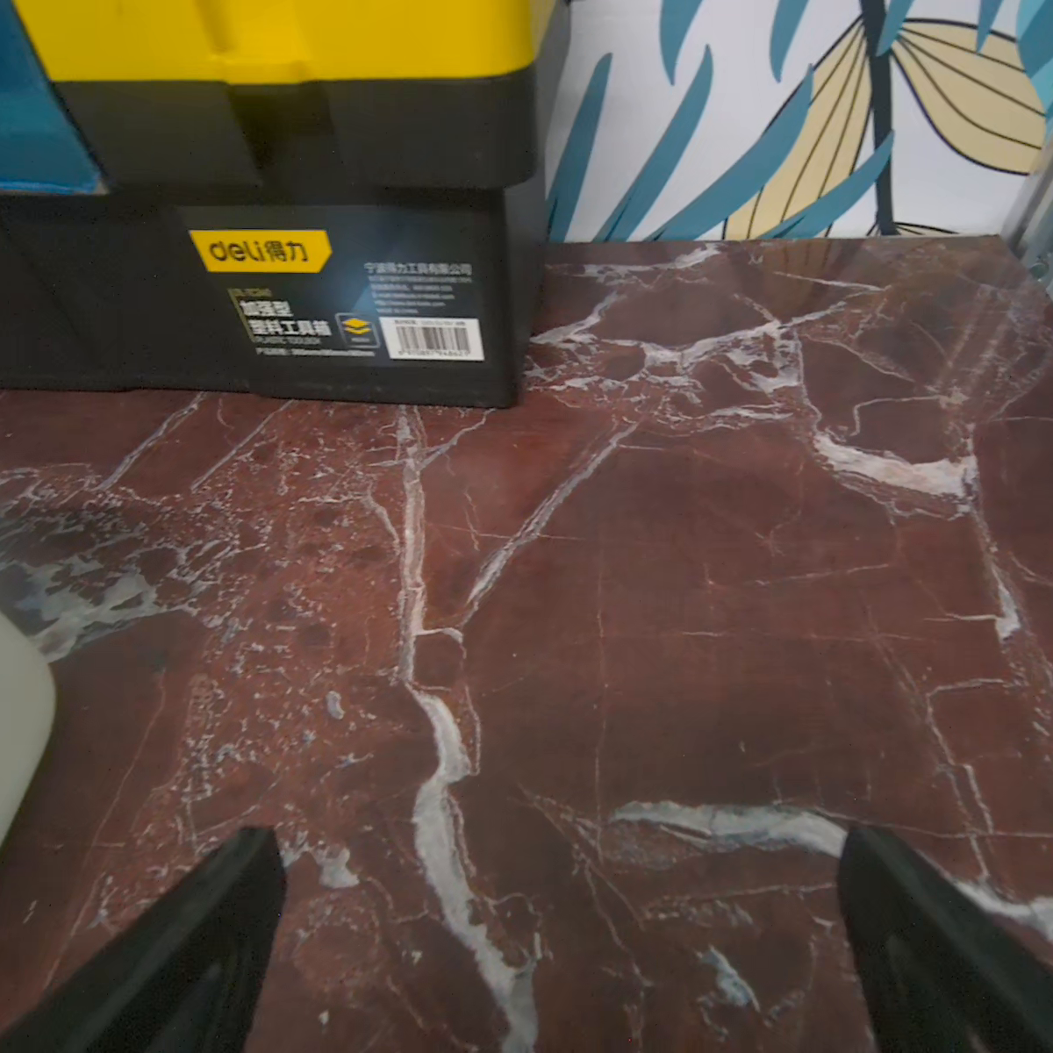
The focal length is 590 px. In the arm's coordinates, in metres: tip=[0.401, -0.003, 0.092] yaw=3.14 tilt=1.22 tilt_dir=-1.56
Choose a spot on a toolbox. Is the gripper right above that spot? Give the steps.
Toolbox: at (224, 195)
Where the gripper would land: (566, 954)
Gap right in the image ≈ -0.121 m
Gap up in the image ≈ 0.194 m
Image right, in the arm's axes = (cos(yaw), sin(yaw)) = (cos(3.14), sin(3.14)) = (-1.000, 0.002)
Image up, in the arm's axes = (-sin(yaw), cos(yaw)) = (-0.002, -1.000)
Move = gap right * image right + gap up * image up = -0.121 * (-1.000, 0.002) + 0.194 * (-0.002, -1.000) = (0.121, -0.194) m
Goal = tip + move = (0.401, -0.003) + (0.121, -0.194) = (0.522, -0.197) m
Distance to move = sqrt(0.121^2 + (-0.194)^2) = 0.229 m
Lined up (within 0.02 m)? 0.229 >= 0.02, so no
